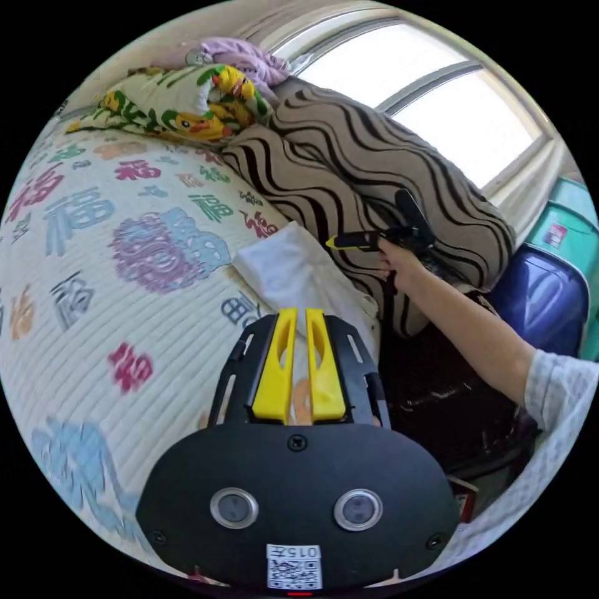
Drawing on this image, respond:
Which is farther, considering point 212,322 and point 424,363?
point 424,363

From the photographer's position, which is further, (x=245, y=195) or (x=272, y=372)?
(x=245, y=195)

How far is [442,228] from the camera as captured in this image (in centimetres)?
39.2

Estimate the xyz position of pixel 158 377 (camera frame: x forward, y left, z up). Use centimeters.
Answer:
(12.6, 13.8, -7.0)

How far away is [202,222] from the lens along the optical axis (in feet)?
0.899

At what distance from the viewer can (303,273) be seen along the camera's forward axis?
1.169 ft

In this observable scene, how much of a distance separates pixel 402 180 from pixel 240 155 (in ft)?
1.794

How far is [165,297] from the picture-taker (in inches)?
6.72

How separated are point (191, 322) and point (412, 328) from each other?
0.617 metres

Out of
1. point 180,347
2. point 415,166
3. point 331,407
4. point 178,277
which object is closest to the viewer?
point 331,407

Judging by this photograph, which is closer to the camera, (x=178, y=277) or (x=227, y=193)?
(x=178, y=277)

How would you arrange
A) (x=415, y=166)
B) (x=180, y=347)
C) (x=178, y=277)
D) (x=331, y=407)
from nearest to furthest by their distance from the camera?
(x=331, y=407) < (x=180, y=347) < (x=178, y=277) < (x=415, y=166)

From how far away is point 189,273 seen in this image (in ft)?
0.688

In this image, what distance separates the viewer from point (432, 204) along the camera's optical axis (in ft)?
1.239

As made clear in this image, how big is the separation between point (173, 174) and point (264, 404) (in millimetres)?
513

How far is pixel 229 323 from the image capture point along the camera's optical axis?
0.213 m

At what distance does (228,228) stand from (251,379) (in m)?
0.332

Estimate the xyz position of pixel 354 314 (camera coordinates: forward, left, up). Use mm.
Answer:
(401, -125, -21)

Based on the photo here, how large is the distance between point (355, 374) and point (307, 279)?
0.292 m

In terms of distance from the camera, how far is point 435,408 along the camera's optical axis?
0.312 m

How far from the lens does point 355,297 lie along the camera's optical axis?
0.452 meters

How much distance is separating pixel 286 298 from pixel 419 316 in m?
0.481

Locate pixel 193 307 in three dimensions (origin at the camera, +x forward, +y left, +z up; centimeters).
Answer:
(19.0, 13.2, -0.4)
